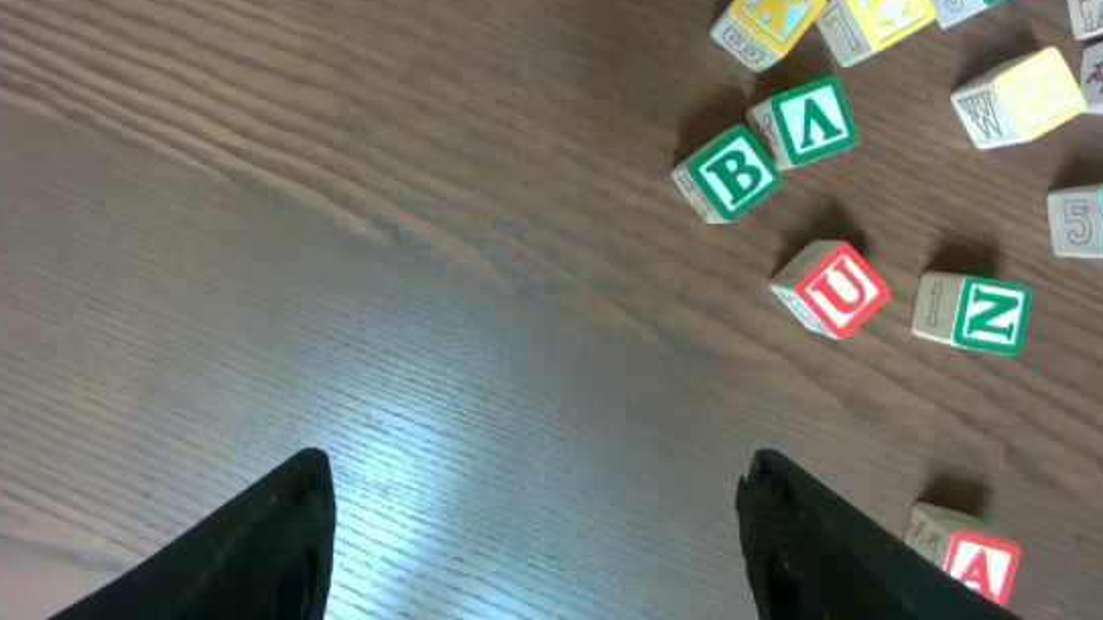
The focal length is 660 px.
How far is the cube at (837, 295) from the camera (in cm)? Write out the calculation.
Physical size ≈ 3.7 cm
Edge pixels: (800, 255), (862, 323)
Size in pixels = √((862 - 800)² + (323 - 255)²) = 92 px
Depth = focal length × physical size / size in pixels = 660 × 3.7 / 92 = 26.5 cm
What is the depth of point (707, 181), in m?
0.27
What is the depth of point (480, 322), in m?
0.30
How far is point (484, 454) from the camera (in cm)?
30.3
